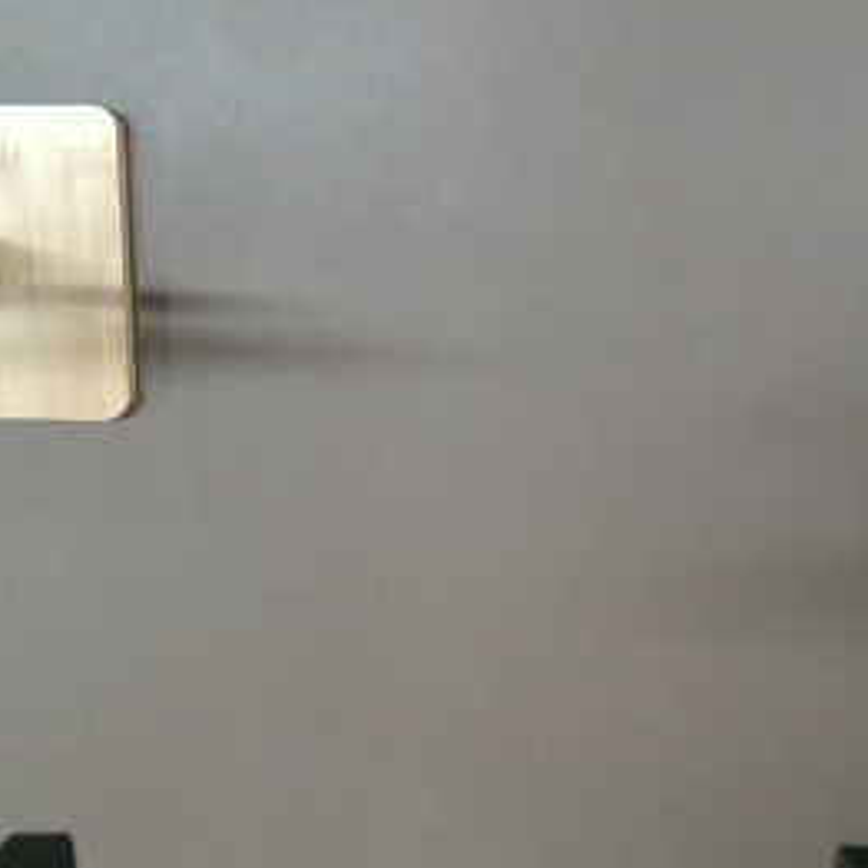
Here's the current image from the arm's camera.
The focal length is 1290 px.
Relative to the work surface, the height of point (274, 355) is 0 millimeters.
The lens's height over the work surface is 659 millimeters.
